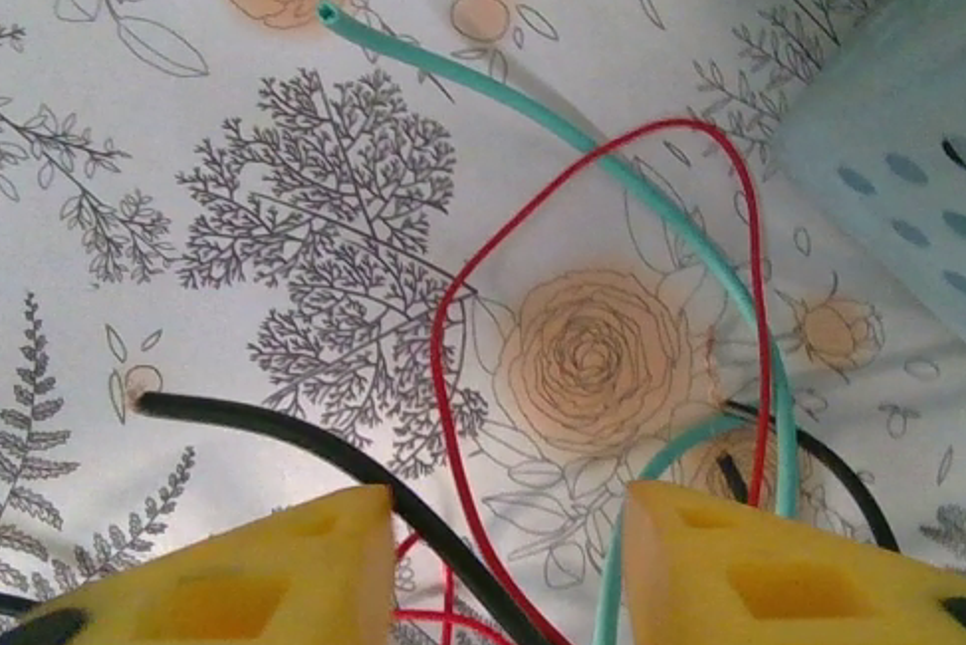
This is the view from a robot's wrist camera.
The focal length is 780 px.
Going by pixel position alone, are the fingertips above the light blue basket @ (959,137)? No
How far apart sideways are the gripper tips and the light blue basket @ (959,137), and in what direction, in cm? Right 6.8 centimeters
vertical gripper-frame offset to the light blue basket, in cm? Up 3.5 centimeters
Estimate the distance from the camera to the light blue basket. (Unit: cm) 11.5 centimeters
